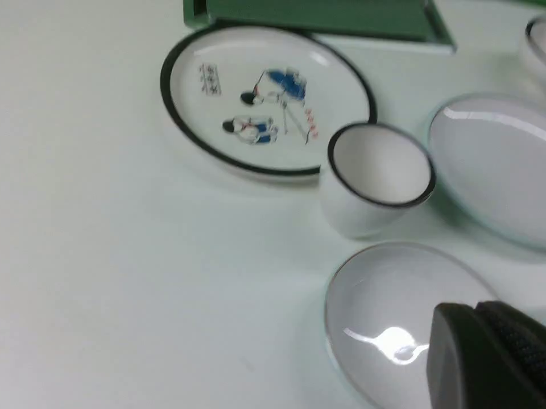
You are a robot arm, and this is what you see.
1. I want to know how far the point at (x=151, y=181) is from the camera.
0.392 metres.
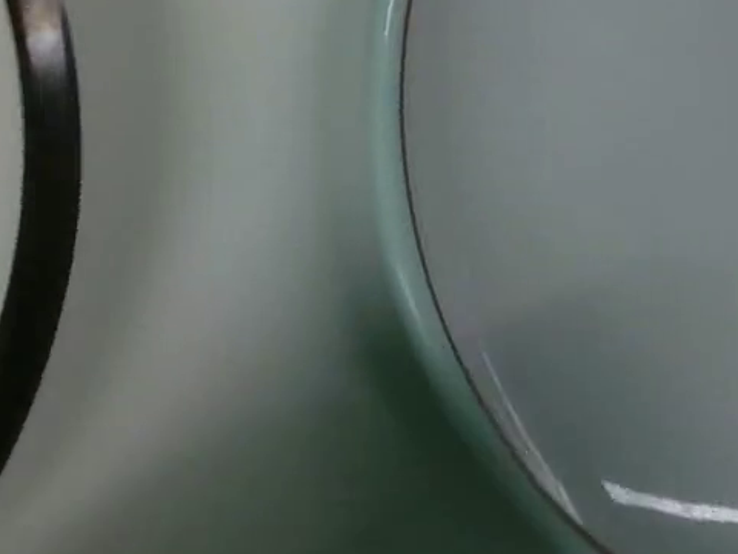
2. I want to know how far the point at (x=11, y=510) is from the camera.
0.214 metres.
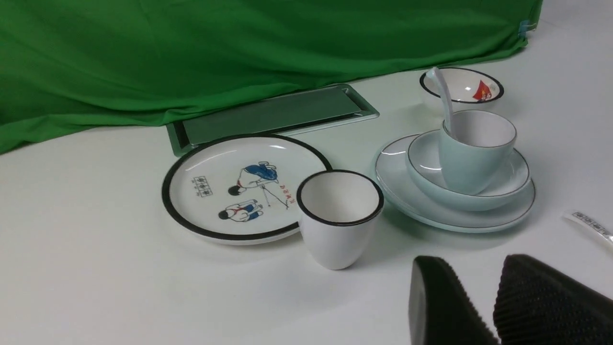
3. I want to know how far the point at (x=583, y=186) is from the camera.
0.511 metres.
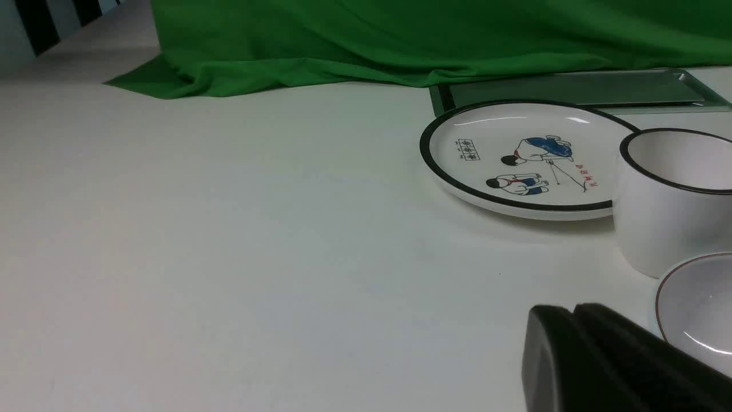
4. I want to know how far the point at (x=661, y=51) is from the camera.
0.595 metres.
